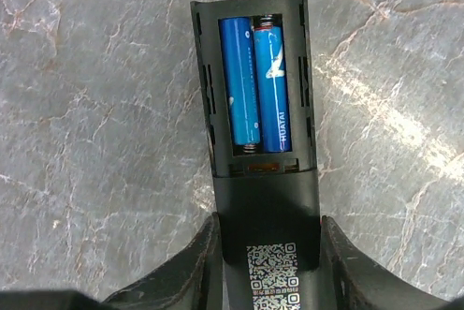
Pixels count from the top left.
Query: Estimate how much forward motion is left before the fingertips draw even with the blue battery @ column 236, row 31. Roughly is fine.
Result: 4 cm
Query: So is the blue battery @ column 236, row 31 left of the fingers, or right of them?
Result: Left
